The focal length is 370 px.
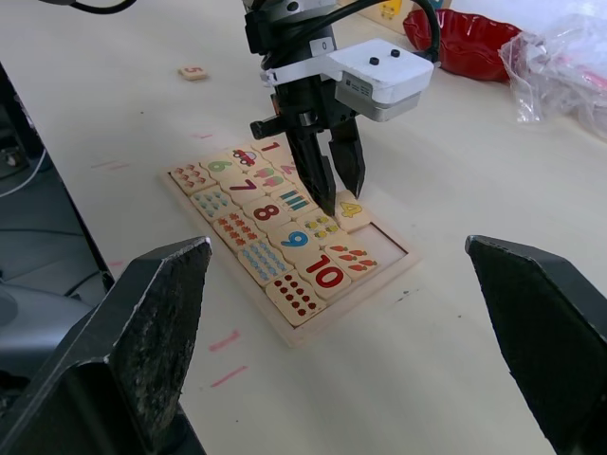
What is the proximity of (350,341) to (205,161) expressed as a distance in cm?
21.3

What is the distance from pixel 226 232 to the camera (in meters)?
0.287

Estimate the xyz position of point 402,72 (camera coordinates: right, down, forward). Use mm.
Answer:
(53, -85, 205)

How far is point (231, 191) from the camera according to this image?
1.051 ft

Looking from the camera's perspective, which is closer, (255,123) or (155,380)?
(155,380)

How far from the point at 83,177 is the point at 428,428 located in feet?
1.070

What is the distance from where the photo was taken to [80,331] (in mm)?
60

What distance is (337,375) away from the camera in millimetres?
220

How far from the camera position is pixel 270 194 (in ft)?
1.058

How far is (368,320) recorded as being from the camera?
0.248m

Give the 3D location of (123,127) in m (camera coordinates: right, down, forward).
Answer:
(-0.188, -0.103, 0.380)

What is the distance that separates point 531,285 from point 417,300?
19.6 centimetres

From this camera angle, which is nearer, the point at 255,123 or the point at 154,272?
the point at 154,272

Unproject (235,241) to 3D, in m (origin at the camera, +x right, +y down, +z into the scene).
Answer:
(-0.053, 0.011, 0.282)

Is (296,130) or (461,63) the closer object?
(296,130)

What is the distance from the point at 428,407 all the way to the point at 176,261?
0.621 ft

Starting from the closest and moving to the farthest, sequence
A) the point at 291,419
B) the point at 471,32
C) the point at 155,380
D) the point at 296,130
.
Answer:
the point at 155,380
the point at 291,419
the point at 296,130
the point at 471,32

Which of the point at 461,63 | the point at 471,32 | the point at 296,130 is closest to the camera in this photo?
the point at 296,130

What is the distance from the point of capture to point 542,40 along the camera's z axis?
511mm

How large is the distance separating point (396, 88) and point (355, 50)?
4.3 cm

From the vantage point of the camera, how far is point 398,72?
204 mm

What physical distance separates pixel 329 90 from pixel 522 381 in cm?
21.4

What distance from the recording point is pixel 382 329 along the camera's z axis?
244 millimetres
